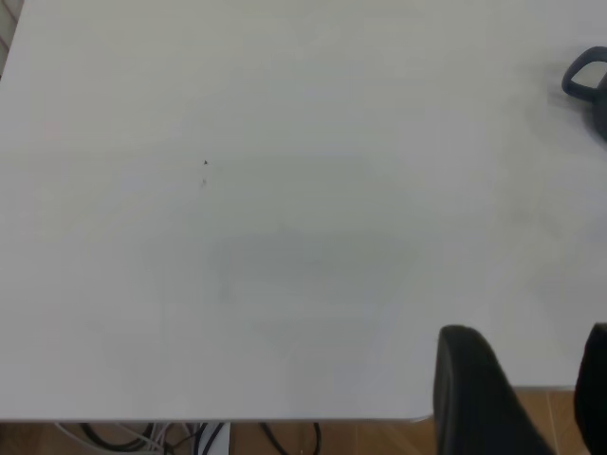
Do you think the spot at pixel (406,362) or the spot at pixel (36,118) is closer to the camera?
The spot at pixel (406,362).
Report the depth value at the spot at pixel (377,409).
0.46 metres.
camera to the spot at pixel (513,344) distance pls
0.48 metres.
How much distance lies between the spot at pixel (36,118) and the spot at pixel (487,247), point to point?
0.46 metres.
